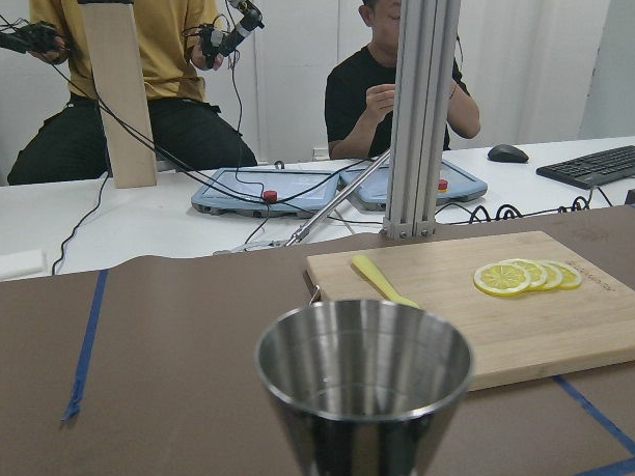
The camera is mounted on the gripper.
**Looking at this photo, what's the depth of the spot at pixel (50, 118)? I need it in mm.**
1384

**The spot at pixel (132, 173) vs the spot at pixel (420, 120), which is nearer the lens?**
spot at pixel (420, 120)

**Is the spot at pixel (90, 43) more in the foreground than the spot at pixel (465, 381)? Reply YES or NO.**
NO

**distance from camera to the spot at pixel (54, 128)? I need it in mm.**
1331

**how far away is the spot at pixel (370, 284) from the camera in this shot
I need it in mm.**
522

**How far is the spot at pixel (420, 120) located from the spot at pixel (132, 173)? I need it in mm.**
781

